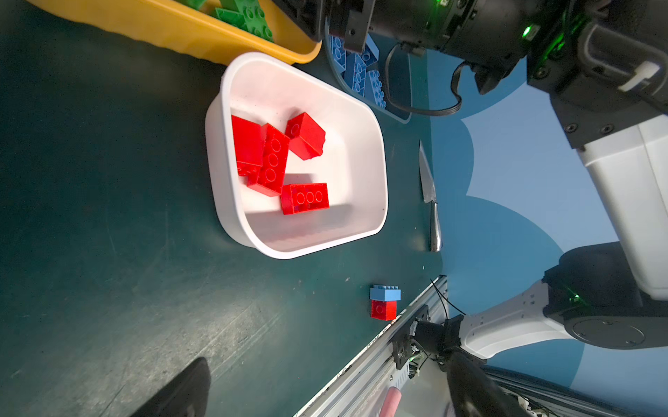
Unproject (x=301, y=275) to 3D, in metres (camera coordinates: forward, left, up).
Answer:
(0.300, 0.043, -0.083)

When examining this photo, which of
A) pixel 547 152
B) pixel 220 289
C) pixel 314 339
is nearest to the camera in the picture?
pixel 220 289

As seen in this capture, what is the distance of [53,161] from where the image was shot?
147mm

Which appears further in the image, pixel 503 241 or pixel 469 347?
pixel 503 241

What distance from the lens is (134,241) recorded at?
0.173m

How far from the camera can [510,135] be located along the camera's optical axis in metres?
0.666

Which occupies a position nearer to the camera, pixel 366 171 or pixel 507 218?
pixel 366 171

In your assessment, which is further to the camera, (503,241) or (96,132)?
(503,241)

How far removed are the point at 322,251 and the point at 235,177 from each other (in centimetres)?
18.5

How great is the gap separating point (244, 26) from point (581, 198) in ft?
2.605

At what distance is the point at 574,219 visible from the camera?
0.607m

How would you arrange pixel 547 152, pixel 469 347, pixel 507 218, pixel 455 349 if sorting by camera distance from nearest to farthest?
pixel 469 347, pixel 455 349, pixel 547 152, pixel 507 218

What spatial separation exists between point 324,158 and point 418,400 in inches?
23.60

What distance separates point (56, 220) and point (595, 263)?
0.508 m

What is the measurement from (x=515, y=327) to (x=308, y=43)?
0.441 meters

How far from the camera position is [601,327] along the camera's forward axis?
0.252 metres

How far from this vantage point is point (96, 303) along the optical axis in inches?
6.04

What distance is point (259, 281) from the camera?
0.826 ft

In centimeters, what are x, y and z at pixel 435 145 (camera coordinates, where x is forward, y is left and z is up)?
(77.0, -31.9, 18.1)

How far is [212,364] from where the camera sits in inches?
8.13

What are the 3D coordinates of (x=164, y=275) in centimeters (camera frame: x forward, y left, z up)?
(18.6, 13.8, -5.1)

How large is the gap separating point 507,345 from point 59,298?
51.5 cm

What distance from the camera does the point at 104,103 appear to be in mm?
170
